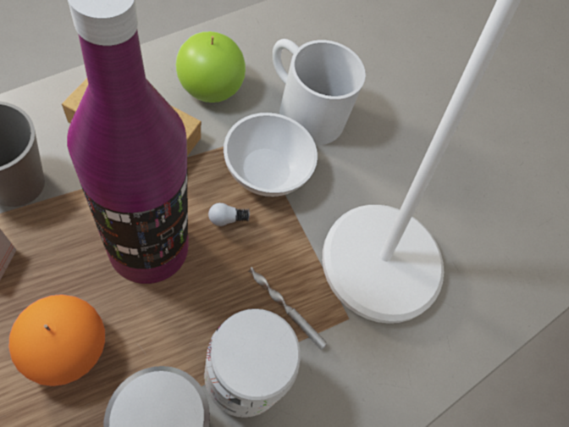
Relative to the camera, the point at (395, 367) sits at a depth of 49 cm.
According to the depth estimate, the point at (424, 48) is 69 cm from the camera.
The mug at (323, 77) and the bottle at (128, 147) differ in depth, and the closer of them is the bottle.
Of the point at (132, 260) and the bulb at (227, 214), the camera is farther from the bulb at (227, 214).
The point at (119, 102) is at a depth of 29 cm.
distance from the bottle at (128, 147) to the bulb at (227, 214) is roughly 21 cm
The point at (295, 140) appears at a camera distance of 57 cm.
